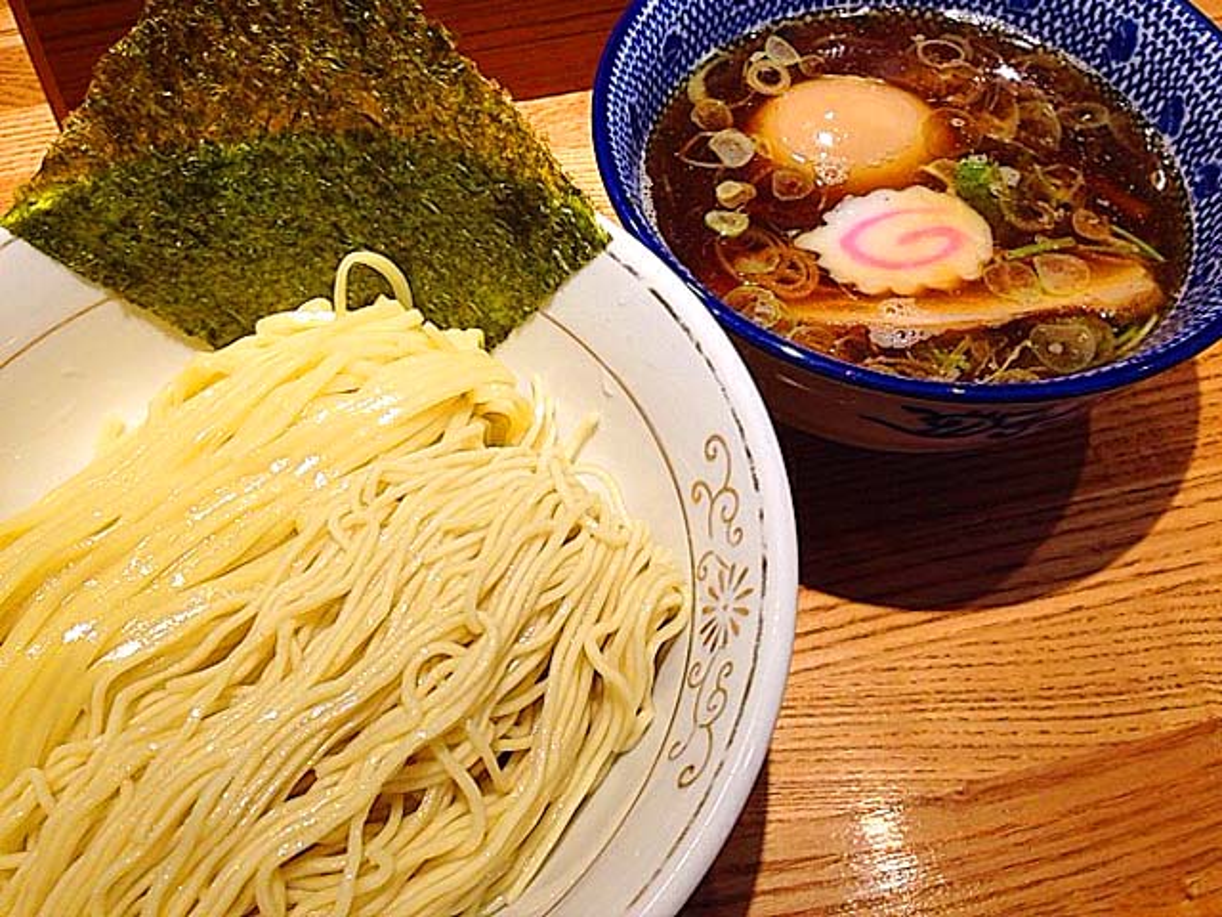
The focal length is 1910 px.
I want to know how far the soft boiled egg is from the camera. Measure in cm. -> 50.1 cm
